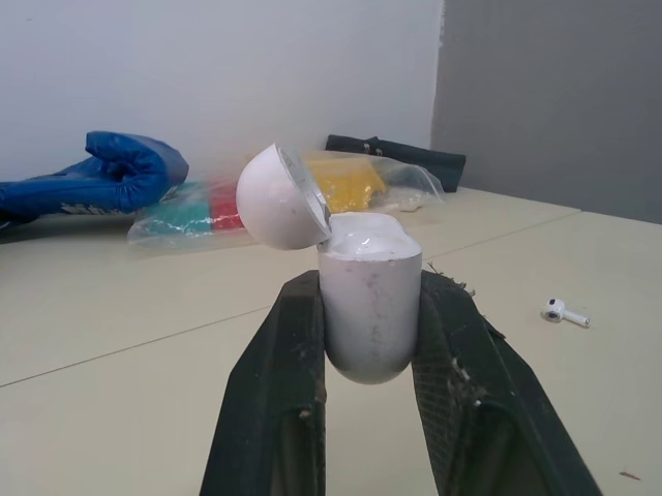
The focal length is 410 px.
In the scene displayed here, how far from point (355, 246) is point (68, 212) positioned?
54.6 centimetres

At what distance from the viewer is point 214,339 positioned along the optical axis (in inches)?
9.51

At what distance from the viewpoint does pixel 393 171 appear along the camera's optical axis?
0.567 m

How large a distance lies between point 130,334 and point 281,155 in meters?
0.217

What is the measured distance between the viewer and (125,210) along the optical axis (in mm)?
475

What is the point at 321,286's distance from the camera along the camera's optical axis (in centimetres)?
8.1

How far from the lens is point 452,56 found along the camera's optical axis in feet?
2.841

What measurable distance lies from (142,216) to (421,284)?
44.3 cm

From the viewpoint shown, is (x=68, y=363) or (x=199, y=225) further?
(x=199, y=225)

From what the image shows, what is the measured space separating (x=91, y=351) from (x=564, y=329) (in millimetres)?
297

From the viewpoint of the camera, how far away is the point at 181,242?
0.412 metres

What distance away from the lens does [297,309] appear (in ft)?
0.243

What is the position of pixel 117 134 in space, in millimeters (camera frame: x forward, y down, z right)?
(474, -138, -259)

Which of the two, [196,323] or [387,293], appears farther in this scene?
[196,323]

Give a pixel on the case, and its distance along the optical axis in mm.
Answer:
[370, 310], 74 mm

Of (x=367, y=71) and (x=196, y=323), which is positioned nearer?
(x=196, y=323)

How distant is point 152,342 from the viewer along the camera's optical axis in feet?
0.774

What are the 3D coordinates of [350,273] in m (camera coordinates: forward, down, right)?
(0.073, 0.004, 0.003)
